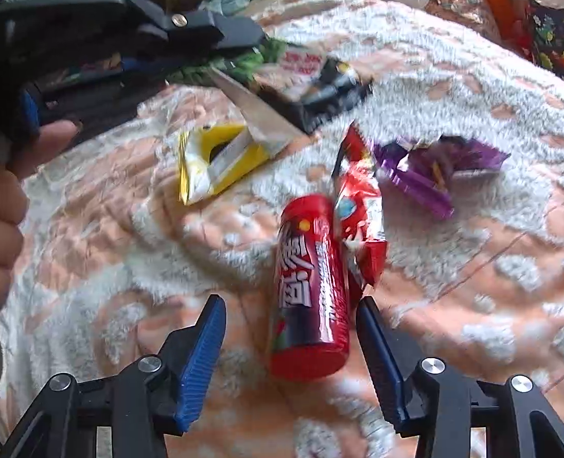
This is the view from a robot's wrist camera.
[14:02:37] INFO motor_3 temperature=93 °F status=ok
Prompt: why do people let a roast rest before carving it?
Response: resting lets the juices settle back into the meat so fewer run out when it's cut.

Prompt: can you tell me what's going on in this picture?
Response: a black gripper is reaching toward a red cylinder with pale writing on it, with several crumpled wrappers around it on a textured peach and white cloth.

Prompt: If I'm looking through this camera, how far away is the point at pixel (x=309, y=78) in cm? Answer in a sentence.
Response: I'd say 10.0 centimetres.

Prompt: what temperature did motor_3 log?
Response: motor_3 logged a temperature of 93 °F.

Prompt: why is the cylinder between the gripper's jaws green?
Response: it's actually red

